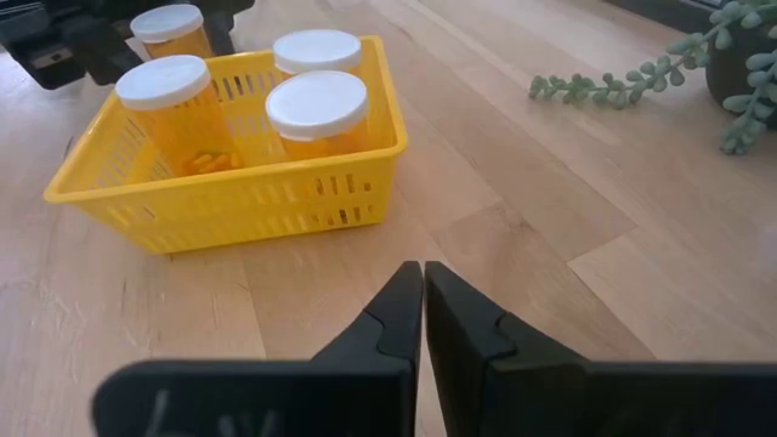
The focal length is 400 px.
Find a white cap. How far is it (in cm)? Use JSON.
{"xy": [317, 102], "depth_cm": 17.6}
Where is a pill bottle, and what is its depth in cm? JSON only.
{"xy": [165, 91], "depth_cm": 19.2}
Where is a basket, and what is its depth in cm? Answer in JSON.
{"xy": [276, 199], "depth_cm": 18.5}
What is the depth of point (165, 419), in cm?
3.7
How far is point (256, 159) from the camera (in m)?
0.257
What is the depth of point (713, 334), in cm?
16.2
